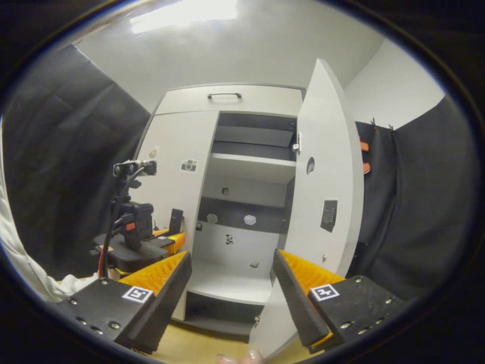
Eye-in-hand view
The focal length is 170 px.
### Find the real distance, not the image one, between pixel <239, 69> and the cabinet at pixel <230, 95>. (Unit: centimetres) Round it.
Close to 100 centimetres.

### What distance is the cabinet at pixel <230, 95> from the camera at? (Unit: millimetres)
About 468 millimetres from the camera.

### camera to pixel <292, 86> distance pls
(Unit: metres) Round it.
About 0.46 metres.

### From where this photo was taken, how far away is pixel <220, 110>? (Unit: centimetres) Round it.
Close to 45 centimetres.

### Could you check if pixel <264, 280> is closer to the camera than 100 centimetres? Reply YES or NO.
YES.

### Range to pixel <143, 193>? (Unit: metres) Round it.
It's about 0.41 metres away.

